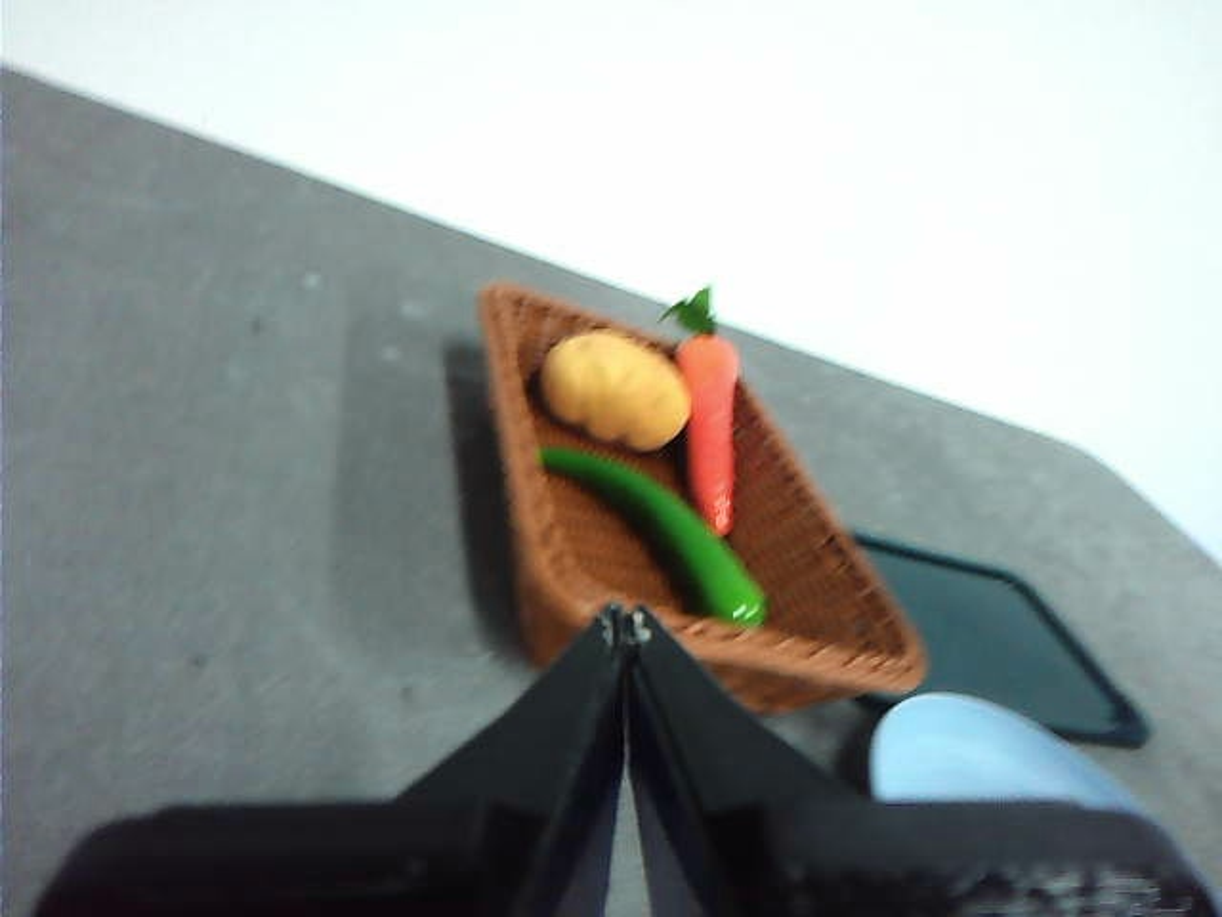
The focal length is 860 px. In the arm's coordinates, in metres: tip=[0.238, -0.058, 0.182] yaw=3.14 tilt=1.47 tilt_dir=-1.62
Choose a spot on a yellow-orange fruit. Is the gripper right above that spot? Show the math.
Yellow-orange fruit: pixel (615, 388)
Spot straight below the gripper: below the picture
Error right in the picture ≈ 0.039 m
Error up in the picture ≈ 0.355 m
Picture right, in the arm's axes = (cos(yaw), sin(yaw)) = (cos(3.14), sin(3.14)) = (-1.000, 0.002)
Picture up, in the arm's axes = (-sin(yaw), cos(yaw)) = (-0.002, -1.000)
Move = error right × picture right + error up × picture up = 0.039 × (-1.000, 0.002) + 0.355 × (-0.002, -1.000) = (-0.040, -0.355) m
New position = tip + move = (0.238, -0.058) + (-0.040, -0.355) = (0.198, -0.413) m
Distance to move = √((-0.040)² + (-0.355)²) = 0.357 m
Lined up (within 0.02 m)? 0.357 ≥ 0.02, so no
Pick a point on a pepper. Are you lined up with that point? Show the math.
Pepper: pixel (659, 528)
Spot straight below the gripper: below the picture
Error right in the picture ≈ 0.078 m
Error up in the picture ≈ 0.270 m
Picture right, in the arm's axes = (cos(yaw), sin(yaw)) = (cos(3.14), sin(3.14)) = (-1.000, 0.002)
Picture up, in the arm's axes = (-sin(yaw), cos(yaw)) = (-0.002, -1.000)
Move = error right × picture right + error up × picture up = 0.078 × (-1.000, 0.002) + 0.270 × (-0.002, -1.000) = (-0.079, -0.270) m
New position = tip + move = (0.238, -0.058) + (-0.079, -0.270) = (0.159, -0.328) m
Distance to move = √((-0.079)² + (-0.270)²) = 0.281 m
Lined up (within 0.02 m)? 0.281 ≥ 0.02, so no
